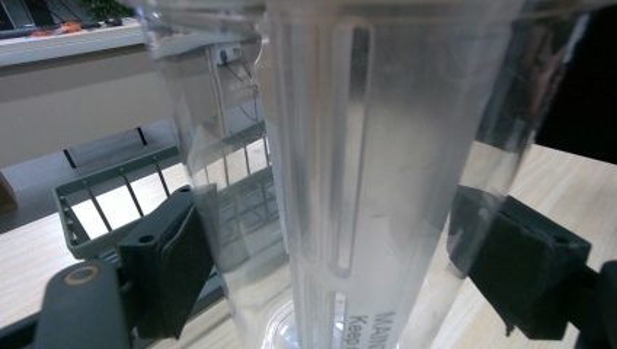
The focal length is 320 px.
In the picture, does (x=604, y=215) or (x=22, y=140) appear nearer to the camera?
(x=604, y=215)

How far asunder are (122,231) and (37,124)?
4.768 feet

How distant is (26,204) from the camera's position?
157.9 cm

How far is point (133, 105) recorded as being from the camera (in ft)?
4.724

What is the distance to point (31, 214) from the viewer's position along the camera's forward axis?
1498 millimetres

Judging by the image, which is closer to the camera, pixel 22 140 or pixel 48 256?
pixel 48 256

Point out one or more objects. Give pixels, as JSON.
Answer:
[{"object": "ribbed clear container", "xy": [342, 162]}, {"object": "basket", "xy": [109, 211]}]

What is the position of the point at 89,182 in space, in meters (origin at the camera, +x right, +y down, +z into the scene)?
(-0.174, 0.006, 0.249)

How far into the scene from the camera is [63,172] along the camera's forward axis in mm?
1841

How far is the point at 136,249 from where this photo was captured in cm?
6.5

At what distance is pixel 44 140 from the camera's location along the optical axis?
128.4cm

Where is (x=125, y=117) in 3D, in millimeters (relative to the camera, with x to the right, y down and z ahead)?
(-838, -265, 1440)

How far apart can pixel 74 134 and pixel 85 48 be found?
363mm

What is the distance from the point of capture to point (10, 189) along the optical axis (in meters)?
1.610

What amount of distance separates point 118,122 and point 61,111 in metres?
0.209

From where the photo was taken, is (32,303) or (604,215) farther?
(604,215)

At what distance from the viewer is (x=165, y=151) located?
11.11 inches

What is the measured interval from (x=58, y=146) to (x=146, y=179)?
3.986ft
